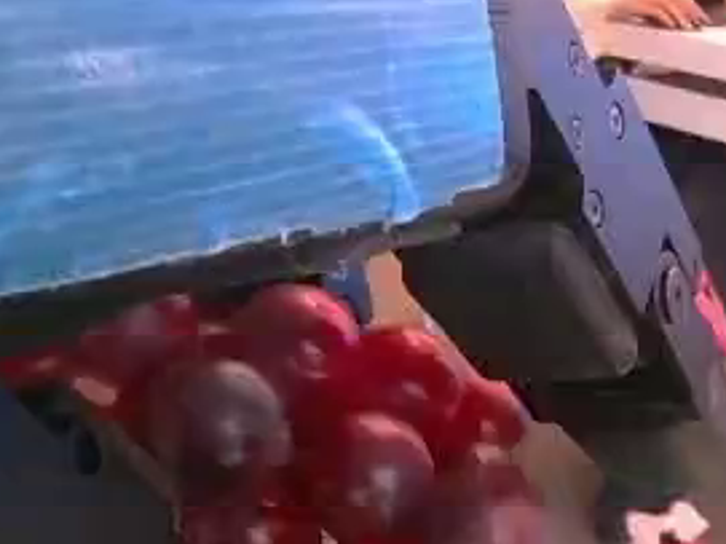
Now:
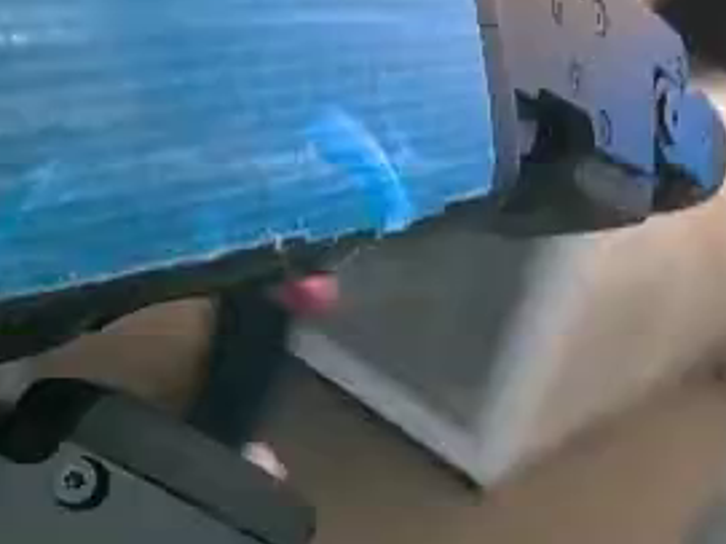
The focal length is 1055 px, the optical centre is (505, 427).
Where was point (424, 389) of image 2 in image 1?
out of view
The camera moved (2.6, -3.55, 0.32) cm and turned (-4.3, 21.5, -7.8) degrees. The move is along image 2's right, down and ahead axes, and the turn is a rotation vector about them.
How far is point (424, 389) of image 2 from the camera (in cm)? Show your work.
In image 1: out of view, so can't triangulate
Estimated depth ~ 213.6 cm
